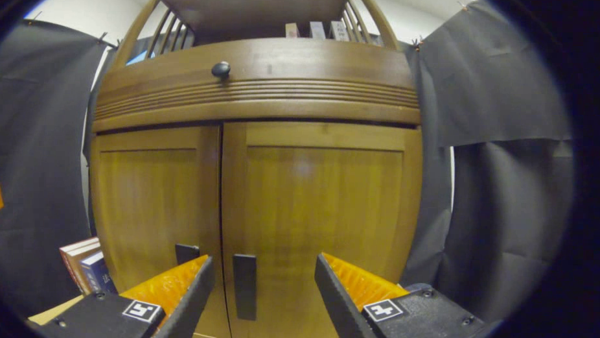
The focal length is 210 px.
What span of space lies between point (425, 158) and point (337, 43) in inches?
34.09

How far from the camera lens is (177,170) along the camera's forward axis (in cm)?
23.6

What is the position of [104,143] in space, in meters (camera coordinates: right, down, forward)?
(-0.324, -0.055, 0.232)

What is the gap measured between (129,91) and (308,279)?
0.434 metres

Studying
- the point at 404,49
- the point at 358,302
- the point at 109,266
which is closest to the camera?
the point at 358,302

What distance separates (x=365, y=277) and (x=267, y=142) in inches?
7.97

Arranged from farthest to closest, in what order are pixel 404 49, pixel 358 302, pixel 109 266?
pixel 404 49 → pixel 109 266 → pixel 358 302

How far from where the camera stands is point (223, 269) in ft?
0.831

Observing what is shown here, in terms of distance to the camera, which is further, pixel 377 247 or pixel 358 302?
pixel 377 247

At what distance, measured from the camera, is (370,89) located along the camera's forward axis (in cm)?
25.9

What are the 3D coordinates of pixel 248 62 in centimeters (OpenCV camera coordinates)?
(-6.3, -16.6, 24.4)

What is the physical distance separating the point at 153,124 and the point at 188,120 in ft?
0.216

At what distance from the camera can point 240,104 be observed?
24.0 centimetres

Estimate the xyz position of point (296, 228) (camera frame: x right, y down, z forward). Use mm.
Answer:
(-3, 88, 263)

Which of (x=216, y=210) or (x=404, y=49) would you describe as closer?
(x=216, y=210)

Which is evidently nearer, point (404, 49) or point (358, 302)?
point (358, 302)

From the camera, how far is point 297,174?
26.1cm

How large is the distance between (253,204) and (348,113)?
0.179 metres

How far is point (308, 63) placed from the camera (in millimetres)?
252

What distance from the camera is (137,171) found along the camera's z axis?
235 mm

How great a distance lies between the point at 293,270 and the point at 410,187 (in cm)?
21.2

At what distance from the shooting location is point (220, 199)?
0.252m

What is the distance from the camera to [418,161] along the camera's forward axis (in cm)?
26.5
